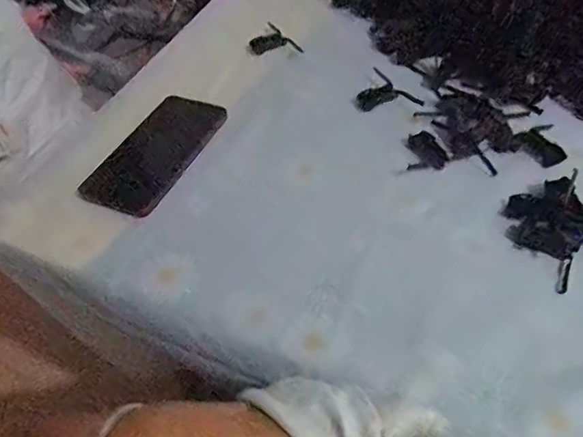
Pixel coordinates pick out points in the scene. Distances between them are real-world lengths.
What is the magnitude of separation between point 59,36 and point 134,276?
1202mm

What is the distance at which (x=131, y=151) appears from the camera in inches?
19.40

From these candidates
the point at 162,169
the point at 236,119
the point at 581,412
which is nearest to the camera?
the point at 581,412

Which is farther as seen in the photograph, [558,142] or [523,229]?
[558,142]

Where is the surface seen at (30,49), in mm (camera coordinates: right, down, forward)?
(-494, -320, 927)

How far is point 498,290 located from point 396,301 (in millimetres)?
85

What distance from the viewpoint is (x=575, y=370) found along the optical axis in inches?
13.84

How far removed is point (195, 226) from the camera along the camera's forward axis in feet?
1.444

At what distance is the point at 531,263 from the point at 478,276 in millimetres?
48

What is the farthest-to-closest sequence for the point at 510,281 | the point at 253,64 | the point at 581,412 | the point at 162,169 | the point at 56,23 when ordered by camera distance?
the point at 56,23
the point at 253,64
the point at 162,169
the point at 510,281
the point at 581,412

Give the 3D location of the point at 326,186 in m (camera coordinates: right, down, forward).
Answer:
(0.033, -0.031, 0.471)

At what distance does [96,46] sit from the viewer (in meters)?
1.434

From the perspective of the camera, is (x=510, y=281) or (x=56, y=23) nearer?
(x=510, y=281)

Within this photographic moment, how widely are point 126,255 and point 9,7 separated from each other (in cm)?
92.2

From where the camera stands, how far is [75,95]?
1050mm

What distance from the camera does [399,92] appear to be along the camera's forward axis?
1.814 ft

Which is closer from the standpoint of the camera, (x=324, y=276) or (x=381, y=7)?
(x=324, y=276)

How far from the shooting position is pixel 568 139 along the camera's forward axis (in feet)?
1.628

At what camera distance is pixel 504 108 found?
526 millimetres

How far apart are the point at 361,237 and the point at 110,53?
4.331 feet

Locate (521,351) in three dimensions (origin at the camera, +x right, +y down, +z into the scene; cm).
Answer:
(17.0, 9.9, 36.4)

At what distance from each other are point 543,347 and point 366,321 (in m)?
0.131

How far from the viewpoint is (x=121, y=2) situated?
143.6 centimetres
